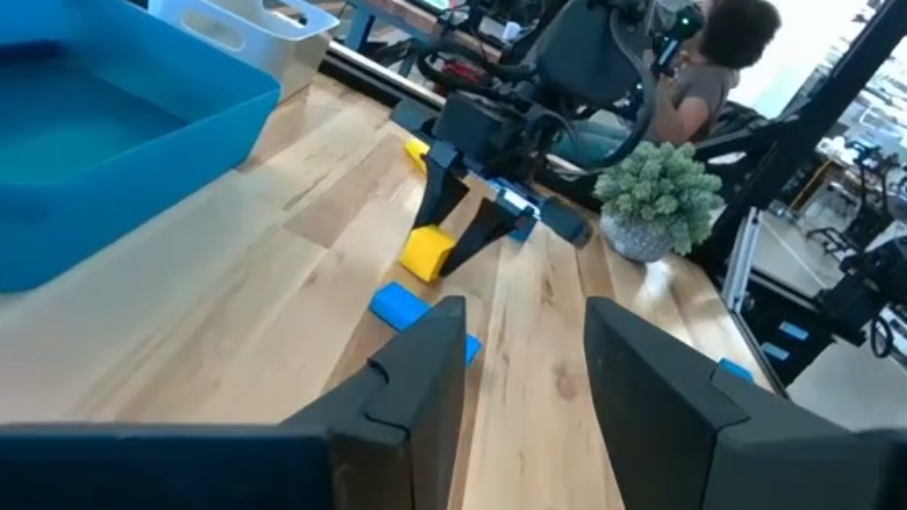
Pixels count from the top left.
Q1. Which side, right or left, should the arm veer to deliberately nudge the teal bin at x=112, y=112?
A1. left

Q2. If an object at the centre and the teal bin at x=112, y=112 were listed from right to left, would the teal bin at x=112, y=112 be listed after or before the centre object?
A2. after

